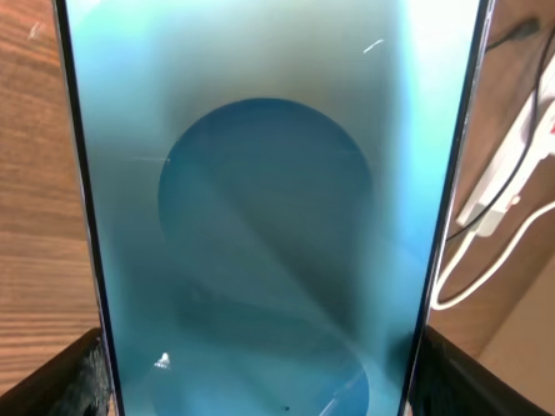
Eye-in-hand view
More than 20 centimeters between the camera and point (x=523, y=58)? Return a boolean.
True
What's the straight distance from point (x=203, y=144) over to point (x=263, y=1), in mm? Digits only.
26
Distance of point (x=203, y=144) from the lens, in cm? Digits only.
7.4
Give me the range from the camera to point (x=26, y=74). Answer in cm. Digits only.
15.6
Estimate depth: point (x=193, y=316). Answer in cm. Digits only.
8.7
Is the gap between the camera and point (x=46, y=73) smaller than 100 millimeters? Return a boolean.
False
